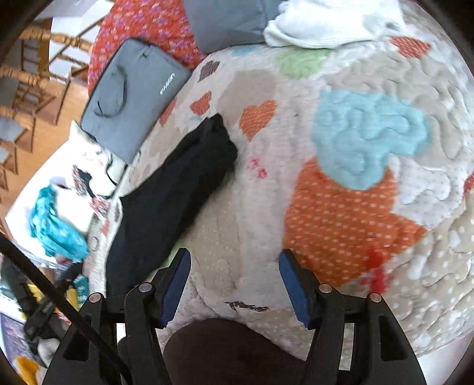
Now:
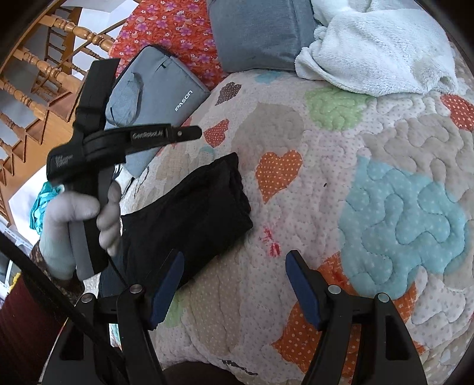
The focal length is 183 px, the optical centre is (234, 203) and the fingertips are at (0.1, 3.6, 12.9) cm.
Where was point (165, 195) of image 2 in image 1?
[159, 167]
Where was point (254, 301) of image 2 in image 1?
[251, 222]
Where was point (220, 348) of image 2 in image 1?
[226, 285]
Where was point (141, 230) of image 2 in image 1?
[140, 206]
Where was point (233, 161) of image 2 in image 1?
[218, 120]
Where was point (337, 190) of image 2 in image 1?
[305, 115]
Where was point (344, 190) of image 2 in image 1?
[311, 114]
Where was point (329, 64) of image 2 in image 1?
[292, 29]
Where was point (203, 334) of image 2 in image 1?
[208, 276]
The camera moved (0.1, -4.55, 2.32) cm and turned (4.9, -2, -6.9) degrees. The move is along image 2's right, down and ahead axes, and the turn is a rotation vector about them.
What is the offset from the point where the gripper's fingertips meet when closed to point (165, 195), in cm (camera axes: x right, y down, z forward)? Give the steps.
Same point in image 1: (159, 167)
Lens distortion: too large to triangulate
Estimated depth ~ 30.4 cm
Right of the camera ~ -12.2 cm
Down from the camera ~ -1.5 cm
From the fingertips = (right, down, depth) - fingertips = (-12.2, -1.5, 30.4) - (0.1, 3.6, 12.9) = (-12.3, -5.1, 17.5) cm
Would closing now pinch that exact spot? no
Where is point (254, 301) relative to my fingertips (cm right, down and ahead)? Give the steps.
Same point in image 1: (251, 222)
Lens distortion: too large to triangulate
Estimated depth ~ 12.7 cm
Right of the camera ~ 1.5 cm
Down from the camera ~ 7.6 cm
From the fingertips = (right, down, depth) - fingertips = (1.5, 7.6, 12.7) - (0.1, 3.6, 12.9) = (1.4, 4.0, -0.2) cm
Would closing now pinch that exact spot? no
